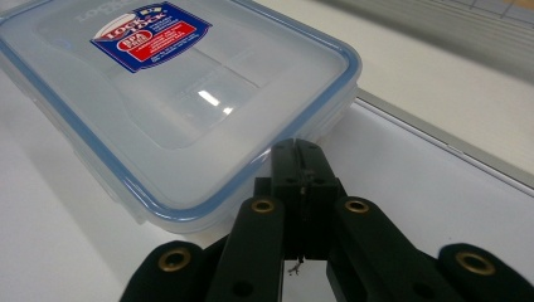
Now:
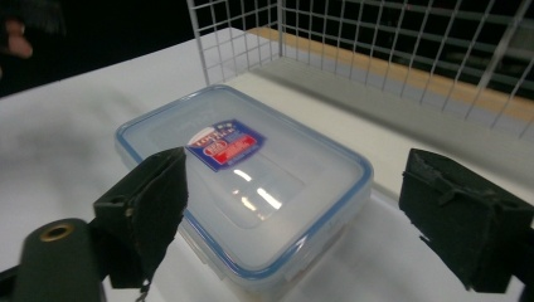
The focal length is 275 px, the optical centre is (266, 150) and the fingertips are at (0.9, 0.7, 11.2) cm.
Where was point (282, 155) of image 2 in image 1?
[232, 46]
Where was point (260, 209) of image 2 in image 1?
[197, 119]
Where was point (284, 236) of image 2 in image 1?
[231, 156]
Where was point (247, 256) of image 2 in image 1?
[175, 188]
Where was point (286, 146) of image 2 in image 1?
[238, 34]
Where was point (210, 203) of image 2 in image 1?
[123, 116]
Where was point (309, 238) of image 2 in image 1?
[268, 157]
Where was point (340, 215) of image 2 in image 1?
[314, 124]
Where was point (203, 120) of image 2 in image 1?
[120, 4]
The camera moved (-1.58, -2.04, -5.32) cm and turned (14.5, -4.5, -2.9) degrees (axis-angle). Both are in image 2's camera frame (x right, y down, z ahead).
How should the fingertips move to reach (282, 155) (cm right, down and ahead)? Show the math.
Same point in image 1: (232, 46)
Lens distortion: small
With the camera's turn undone = (232, 46) rotated by (-14.5, 4.5, 2.9) degrees = (258, 119)
Shift in y = 119 - 155 = -36 px
Pixels from centre = 119 - 150 = -31 px
Depth = (focal length * move down - pixels from centre * move ahead) / shift = (275 * (-2.04) - (-31) * (-5.32)) / (-36) = (-561 - 164.92) / (-36) = -725.92 / (-36) = 20.2 cm
Right of the camera = (x - centre x) * depth / focal length = (282 - 266) * 20.2 / 275 = 1.2 cm
Down from the camera = (y - centre y) * depth / focal length = (155 - 150) * 20.2 / 275 = 0.4 cm
From the fingertips = (right, down, depth) - fingertips = (1.2, 0.4, 20.2) - (0.9, 0.7, 11.2) = (0.3, -0.3, 9.0) cm
Is that point where the fingertips would close? no
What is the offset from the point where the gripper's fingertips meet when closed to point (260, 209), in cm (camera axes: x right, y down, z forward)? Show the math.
Same point in image 1: (197, 119)
Lens distortion: small
With the camera's turn undone = (197, 119) rotated by (-14.5, 4.5, 2.9) degrees = (219, 186)
Shift in x = 219 - 260 = -41 px
Pixels from centre = 219 - 266 = -47 px
Depth = (focal length * move right - pixels from centre * move ahead) / shift = (275 * (-1.58) - (-47) * (-5.32)) / (-41) = (-434.5 - 250.04) / (-41) = -684.54 / (-41) = 16.7 cm
Right of the camera = (x - centre x) * depth / focal length = (260 - 266) * 16.7 / 275 = -0.4 cm
Down from the camera = (y - centre y) * depth / focal length = (209 - 150) * 16.7 / 275 = 3.6 cm
From the fingertips = (right, down, depth) - fingertips = (-0.4, 3.6, 16.7) - (0.9, 0.7, 11.2) = (-1.3, 2.9, 5.5) cm
Is that point where the fingertips would close? no
